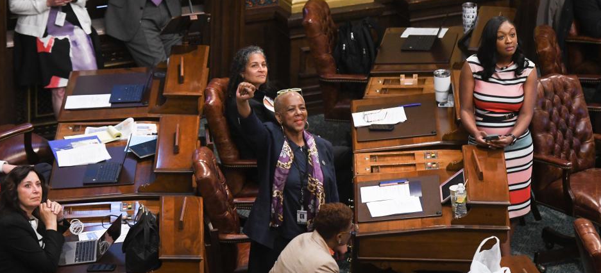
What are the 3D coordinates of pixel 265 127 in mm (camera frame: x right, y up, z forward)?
(-166, 44, 8359)

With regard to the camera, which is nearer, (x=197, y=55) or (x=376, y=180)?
(x=376, y=180)

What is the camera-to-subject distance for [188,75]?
11.2m

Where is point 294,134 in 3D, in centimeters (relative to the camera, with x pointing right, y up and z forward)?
(-3, 1, 832)

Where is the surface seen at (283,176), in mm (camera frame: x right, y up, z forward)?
(-82, -190, 8281)

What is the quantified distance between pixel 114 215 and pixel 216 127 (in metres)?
1.15

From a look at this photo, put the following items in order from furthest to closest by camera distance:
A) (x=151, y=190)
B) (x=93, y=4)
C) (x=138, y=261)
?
(x=93, y=4) → (x=151, y=190) → (x=138, y=261)

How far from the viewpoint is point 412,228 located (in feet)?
28.4

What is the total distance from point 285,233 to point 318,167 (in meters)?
0.38

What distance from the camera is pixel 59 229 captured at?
8999mm

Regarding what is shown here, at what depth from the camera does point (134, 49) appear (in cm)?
1408

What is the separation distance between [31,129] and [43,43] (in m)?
2.05

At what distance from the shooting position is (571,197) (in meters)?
10.5

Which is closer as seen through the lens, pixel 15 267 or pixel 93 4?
pixel 15 267

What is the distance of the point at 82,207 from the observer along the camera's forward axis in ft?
30.9

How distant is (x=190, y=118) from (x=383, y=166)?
149 cm

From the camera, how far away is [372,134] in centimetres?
1049

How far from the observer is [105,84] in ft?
38.8

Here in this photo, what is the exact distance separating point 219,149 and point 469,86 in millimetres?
1590

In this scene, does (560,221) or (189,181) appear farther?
(560,221)

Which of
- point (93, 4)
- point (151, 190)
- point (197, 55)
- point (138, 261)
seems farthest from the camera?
point (93, 4)

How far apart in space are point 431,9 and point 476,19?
8.74 ft

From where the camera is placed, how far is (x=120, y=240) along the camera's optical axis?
8726 mm
